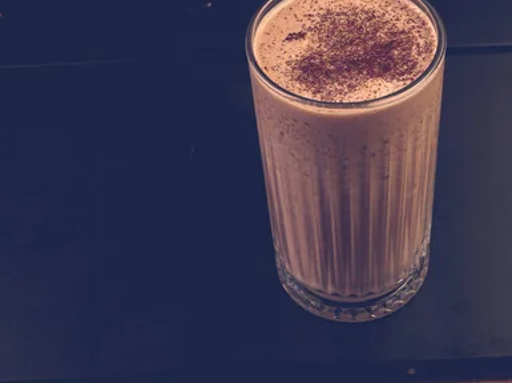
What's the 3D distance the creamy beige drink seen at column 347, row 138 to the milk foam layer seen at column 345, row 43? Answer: Estimated: 4.3 cm.
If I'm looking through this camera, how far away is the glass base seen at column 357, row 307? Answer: Roughly 64.1 cm from the viewpoint.
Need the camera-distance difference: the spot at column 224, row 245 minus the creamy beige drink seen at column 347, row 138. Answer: 9.5 cm farther.
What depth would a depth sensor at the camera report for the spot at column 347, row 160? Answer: 57.5 cm or so.
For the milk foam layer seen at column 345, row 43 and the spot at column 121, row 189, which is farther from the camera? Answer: It's the spot at column 121, row 189.
